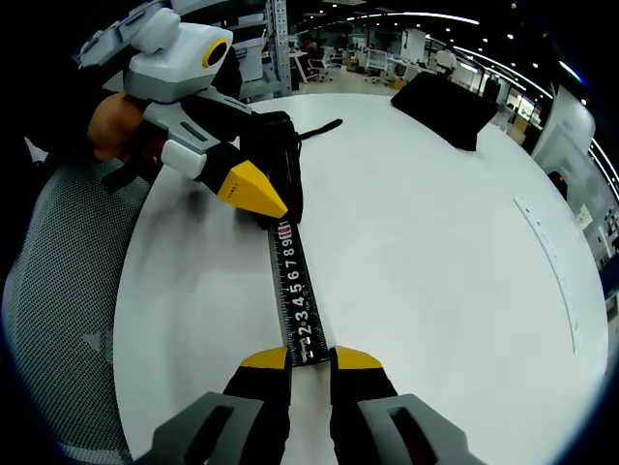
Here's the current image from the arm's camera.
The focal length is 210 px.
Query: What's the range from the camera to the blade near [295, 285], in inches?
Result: 5.0
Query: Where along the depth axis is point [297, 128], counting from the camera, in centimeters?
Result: 31.1
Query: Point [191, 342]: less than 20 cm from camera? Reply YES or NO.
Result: YES
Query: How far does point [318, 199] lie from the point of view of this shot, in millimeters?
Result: 207
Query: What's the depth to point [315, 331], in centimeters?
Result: 11.1
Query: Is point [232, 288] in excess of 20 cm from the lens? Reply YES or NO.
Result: NO
